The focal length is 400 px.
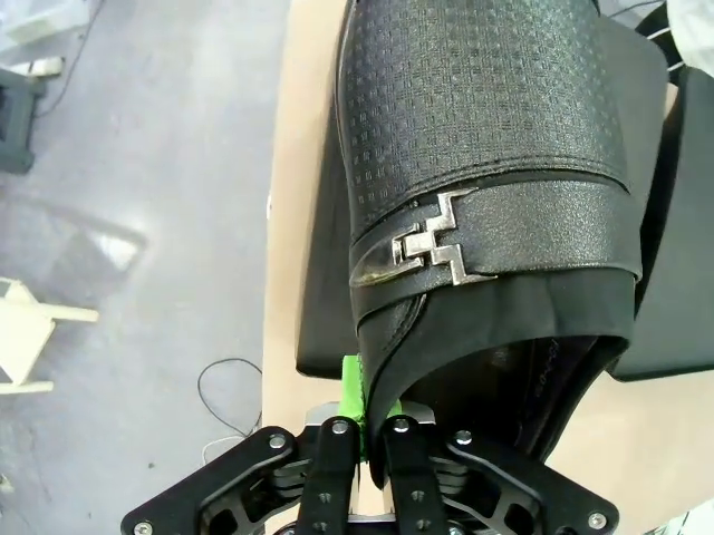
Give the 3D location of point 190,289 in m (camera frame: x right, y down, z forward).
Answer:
(-0.504, 0.054, 1.152)

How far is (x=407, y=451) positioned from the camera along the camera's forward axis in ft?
0.32

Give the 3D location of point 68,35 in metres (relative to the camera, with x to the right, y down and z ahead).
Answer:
(-1.065, -0.877, 1.020)

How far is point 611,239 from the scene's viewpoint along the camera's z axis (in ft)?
0.27

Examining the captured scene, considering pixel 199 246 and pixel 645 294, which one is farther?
pixel 199 246

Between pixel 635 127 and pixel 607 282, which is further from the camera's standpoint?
pixel 635 127

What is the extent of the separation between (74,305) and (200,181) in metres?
0.62

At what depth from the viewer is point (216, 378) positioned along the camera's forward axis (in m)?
1.19

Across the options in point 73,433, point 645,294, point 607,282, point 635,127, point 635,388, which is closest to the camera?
point 607,282

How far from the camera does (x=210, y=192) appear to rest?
112.8 cm

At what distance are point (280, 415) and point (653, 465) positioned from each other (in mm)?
458

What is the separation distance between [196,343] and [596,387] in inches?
43.88

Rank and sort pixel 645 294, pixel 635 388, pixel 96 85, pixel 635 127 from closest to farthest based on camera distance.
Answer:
pixel 635 127 → pixel 645 294 → pixel 635 388 → pixel 96 85

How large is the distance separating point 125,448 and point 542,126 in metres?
1.56

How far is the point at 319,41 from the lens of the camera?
0.26 meters

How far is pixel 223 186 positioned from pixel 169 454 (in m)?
0.93

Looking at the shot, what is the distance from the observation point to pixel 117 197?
3.620 ft

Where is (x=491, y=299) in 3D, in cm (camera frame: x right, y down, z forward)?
(3.0, 0.6, 8.7)

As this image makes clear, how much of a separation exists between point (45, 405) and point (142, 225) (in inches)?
33.00

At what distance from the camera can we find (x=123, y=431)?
3.872ft

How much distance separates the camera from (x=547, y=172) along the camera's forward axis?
0.276 feet

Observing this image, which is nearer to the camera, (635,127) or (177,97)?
(635,127)

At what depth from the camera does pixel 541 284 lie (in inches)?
3.31
